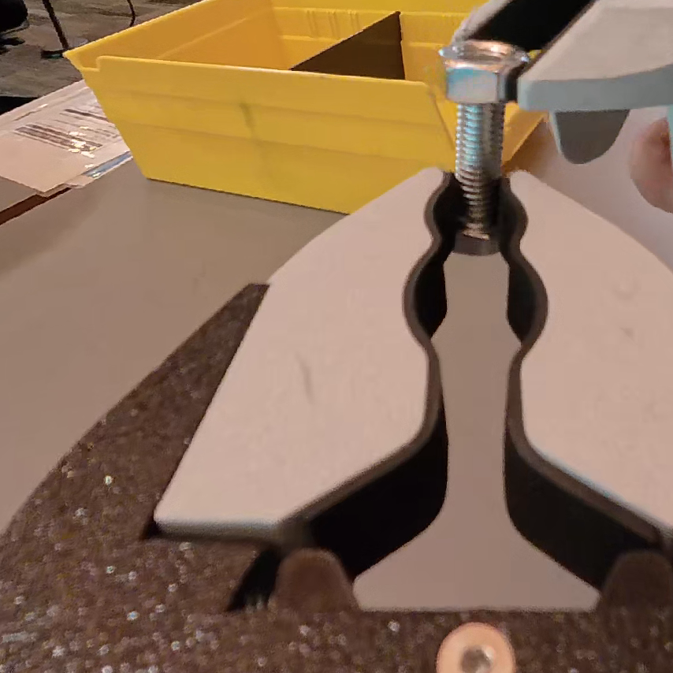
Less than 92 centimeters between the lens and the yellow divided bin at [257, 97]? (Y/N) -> Y
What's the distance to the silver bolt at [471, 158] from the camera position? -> Roughly 12.0 centimeters.
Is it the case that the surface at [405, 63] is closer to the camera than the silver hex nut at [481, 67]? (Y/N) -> N
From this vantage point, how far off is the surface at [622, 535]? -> About 6.4 centimeters from the camera.
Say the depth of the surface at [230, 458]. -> About 7.7 centimeters from the camera.
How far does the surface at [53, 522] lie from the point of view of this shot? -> It's 7.5 centimeters away.
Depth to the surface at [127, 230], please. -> That's 47.1 centimeters.
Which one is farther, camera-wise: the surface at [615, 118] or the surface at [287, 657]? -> That would be the surface at [615, 118].
